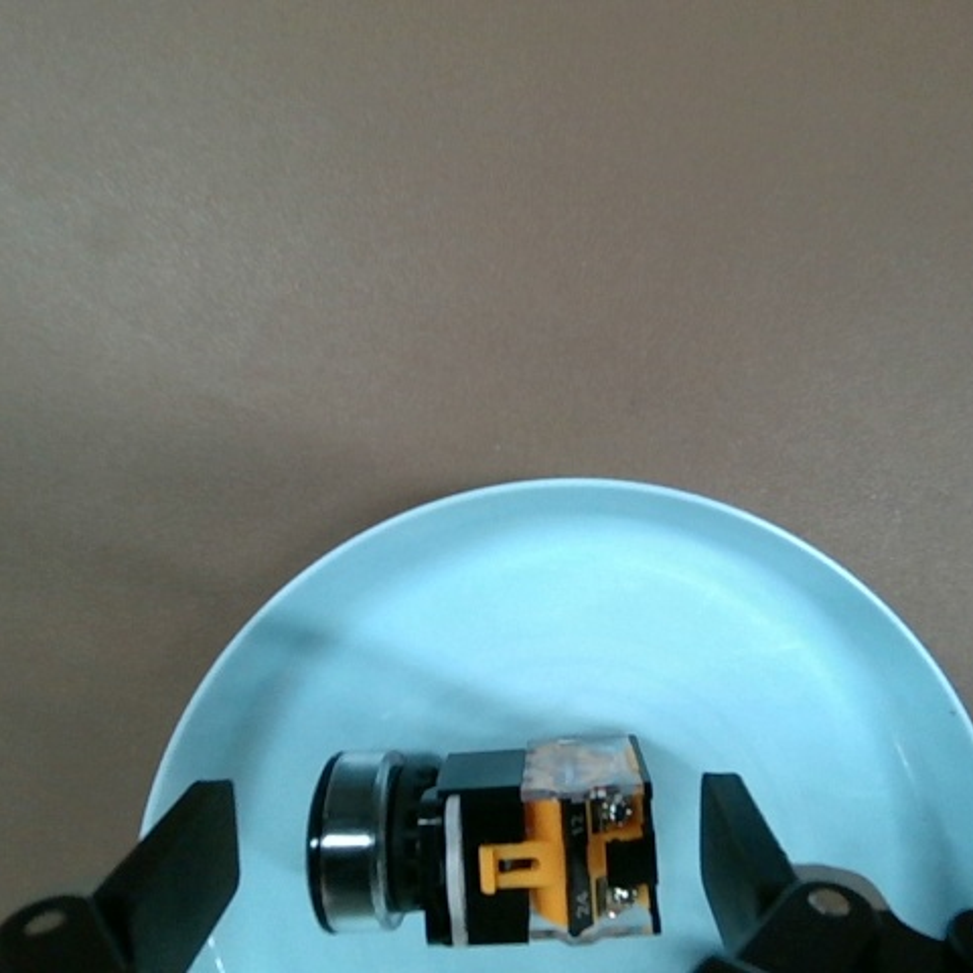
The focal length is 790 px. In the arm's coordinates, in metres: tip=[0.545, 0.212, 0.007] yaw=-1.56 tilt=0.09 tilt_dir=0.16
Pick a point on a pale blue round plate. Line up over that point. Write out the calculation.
Pale blue round plate: at (680, 588)
Going straight down, the gripper lands at: (474, 792)
Error right in the image ≈ 0.046 m
Error up in the image ≈ 0.041 m
Image right, in the arm's axes = (cos(yaw), sin(yaw)) = (cos(-1.56), sin(-1.56)) = (0.011, -1.000)
Image up, in the arm's axes = (-sin(yaw), cos(yaw)) = (1.000, 0.011)
Move = error right × image right + error up × image up = 0.046 × (0.011, -1.000) + 0.041 × (1.000, 0.011) = (0.042, -0.046) m
Target = tip + move = (0.545, 0.212) + (0.042, -0.046) = (0.587, 0.166) m
Length of the move = √(0.042² + (-0.046)²) = 0.062 m
Lined up before moving (within 0.02 m)? 0.062 ≥ 0.02, so no
